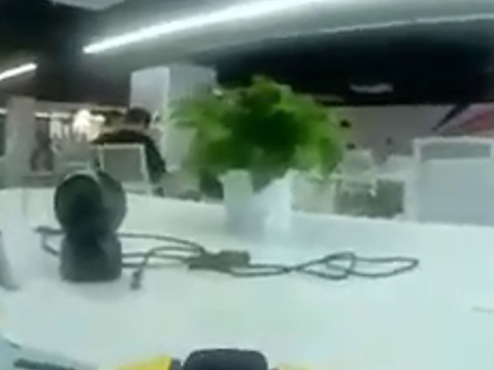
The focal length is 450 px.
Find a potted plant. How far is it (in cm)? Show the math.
Position in the image: (258, 135)
Edge pixels: (204, 184), (323, 106)
Apparent span = sqrt((323 - 204)^2 + (184 - 106)^2) = 142 px
Actual span ≈ 27.9 cm
Distance = focal length * actual span / apparent span = 450 * 27.9 / 142 = 88.4 cm
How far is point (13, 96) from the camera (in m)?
4.68
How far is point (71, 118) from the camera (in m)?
4.79
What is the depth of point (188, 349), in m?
0.34
